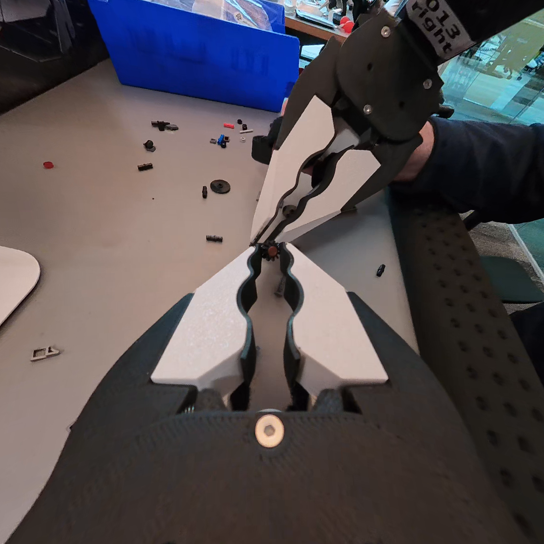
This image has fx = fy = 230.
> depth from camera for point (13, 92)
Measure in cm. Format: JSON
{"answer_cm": 28.6}
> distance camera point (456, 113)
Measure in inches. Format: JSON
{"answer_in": 114.7}
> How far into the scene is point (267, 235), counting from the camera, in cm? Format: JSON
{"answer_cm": 24.3}
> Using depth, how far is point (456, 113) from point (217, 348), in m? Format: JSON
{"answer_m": 4.204}
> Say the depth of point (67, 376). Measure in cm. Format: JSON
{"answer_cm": 15.1}
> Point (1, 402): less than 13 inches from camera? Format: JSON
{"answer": true}
